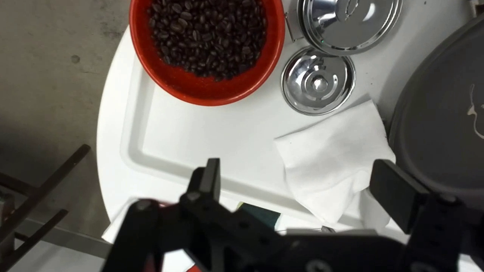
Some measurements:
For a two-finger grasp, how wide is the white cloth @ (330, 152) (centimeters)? 13.0 centimeters
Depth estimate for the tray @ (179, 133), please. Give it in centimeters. 39.9 centimeters
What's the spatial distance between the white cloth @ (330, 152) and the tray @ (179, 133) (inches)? 8.3 inches
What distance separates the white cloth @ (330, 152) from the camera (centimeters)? 35.8 centimeters
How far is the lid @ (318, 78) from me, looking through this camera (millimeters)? 342 millimeters
